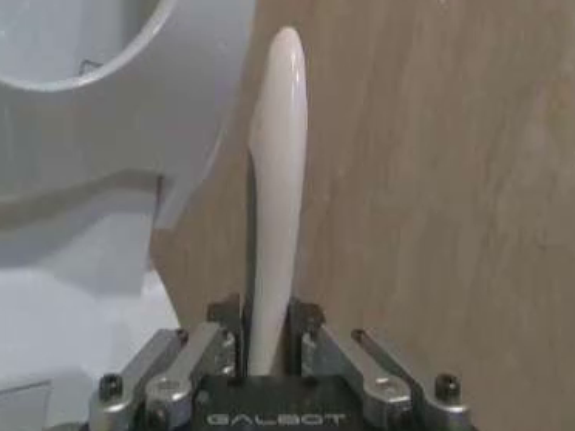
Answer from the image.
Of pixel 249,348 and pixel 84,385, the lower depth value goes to pixel 249,348.
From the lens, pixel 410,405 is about 4.9 in away.
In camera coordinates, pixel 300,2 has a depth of 29.2 in.
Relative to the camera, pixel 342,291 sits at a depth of 27.0 in.
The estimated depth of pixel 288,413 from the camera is 5.0 in.
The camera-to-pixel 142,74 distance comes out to 13.5 in.
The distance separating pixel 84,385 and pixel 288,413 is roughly 11.7 in.
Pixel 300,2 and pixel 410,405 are 26.6 in apart.
